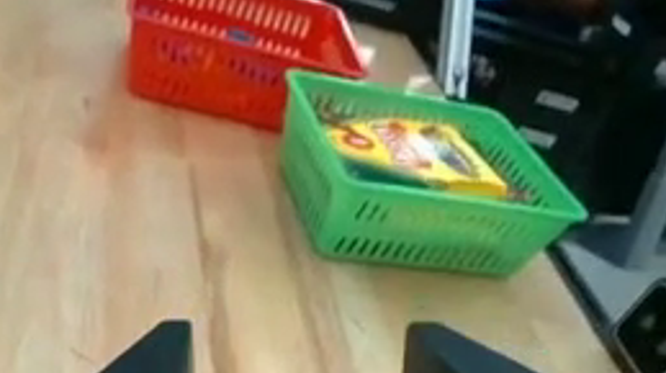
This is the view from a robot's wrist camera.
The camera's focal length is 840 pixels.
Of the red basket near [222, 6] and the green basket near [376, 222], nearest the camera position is the green basket.
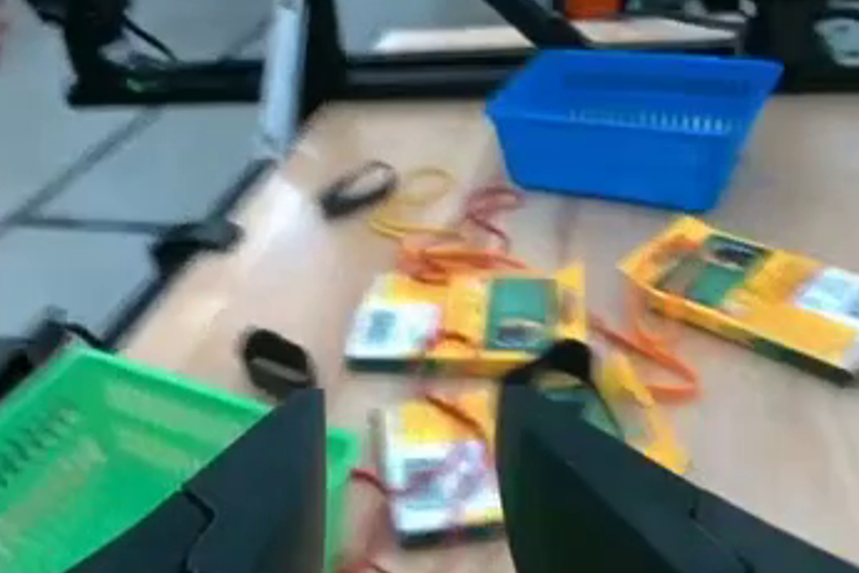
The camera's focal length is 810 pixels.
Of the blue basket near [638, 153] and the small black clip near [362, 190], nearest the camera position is the blue basket.
